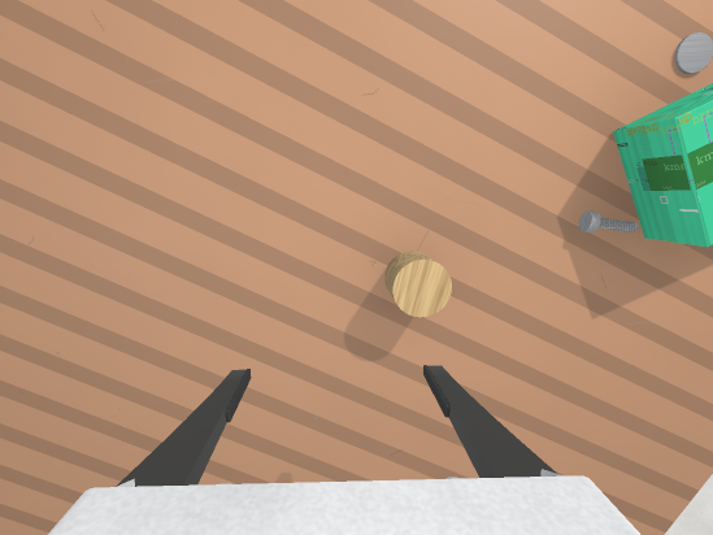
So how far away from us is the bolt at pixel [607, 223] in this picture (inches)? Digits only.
8.2
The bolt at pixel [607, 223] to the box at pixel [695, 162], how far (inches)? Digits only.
1.7
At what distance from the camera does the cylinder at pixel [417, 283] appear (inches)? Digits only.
7.4
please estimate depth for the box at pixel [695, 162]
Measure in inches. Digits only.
6.9
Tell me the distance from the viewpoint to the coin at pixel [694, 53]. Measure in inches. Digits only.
7.9
